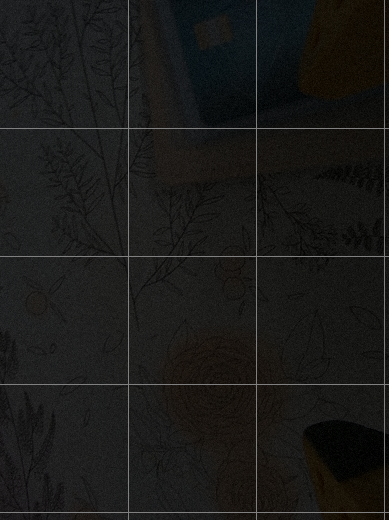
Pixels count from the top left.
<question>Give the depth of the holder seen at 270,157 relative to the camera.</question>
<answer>about 11.7 cm</answer>
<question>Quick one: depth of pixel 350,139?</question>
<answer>about 11.4 cm</answer>
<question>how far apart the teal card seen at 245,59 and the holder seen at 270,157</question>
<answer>about 3.2 cm</answer>
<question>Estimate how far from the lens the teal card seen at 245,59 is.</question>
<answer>about 11.1 cm</answer>
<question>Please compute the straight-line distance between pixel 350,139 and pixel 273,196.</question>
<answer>about 3.2 cm</answer>
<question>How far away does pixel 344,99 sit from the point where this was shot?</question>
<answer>about 11.3 cm</answer>
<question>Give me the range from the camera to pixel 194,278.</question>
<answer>about 12.2 cm</answer>
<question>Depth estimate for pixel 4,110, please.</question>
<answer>about 12.9 cm</answer>
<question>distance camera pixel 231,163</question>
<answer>about 11.9 cm</answer>
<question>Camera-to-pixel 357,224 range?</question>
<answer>about 11.4 cm</answer>
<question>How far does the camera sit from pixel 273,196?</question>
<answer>about 11.8 cm</answer>
